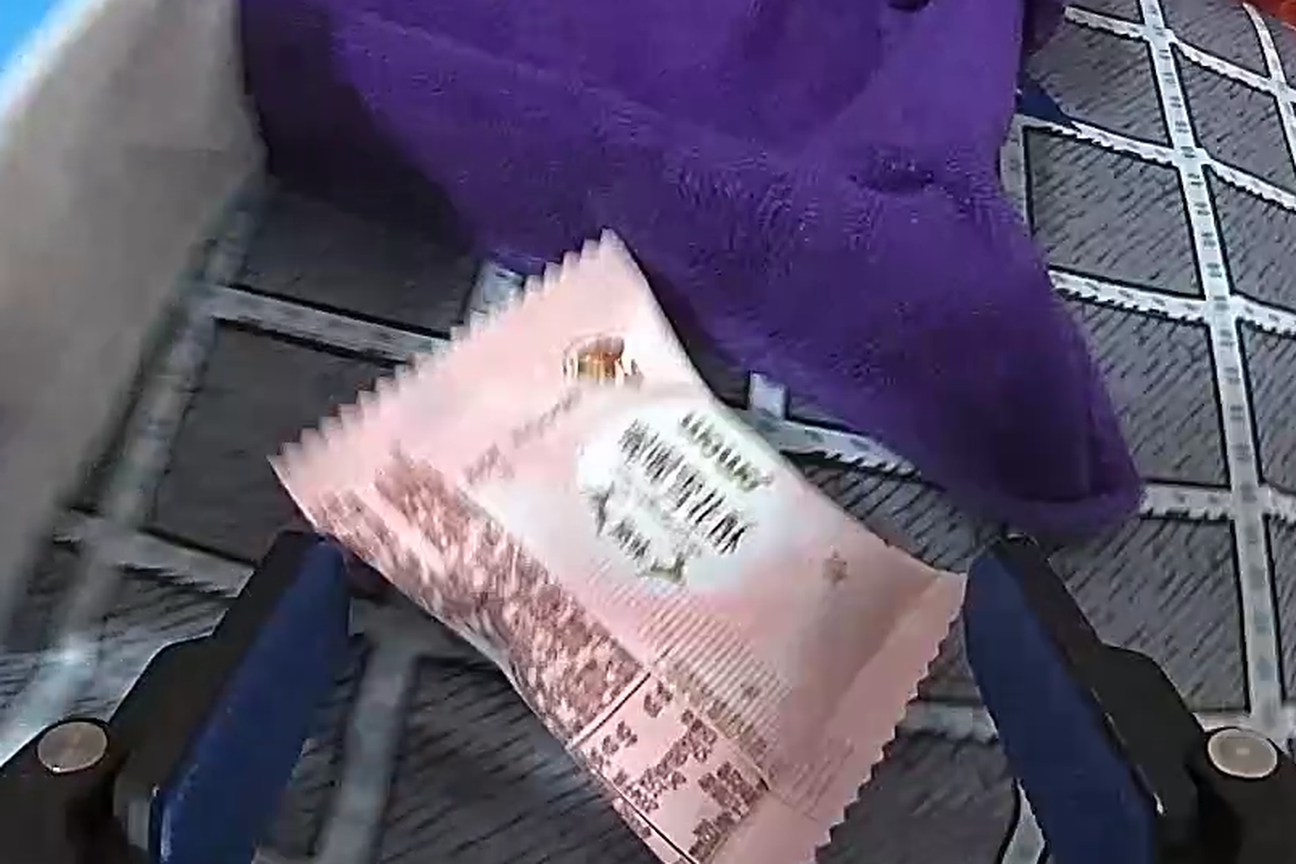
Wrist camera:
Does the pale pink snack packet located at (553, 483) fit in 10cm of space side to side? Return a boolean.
True
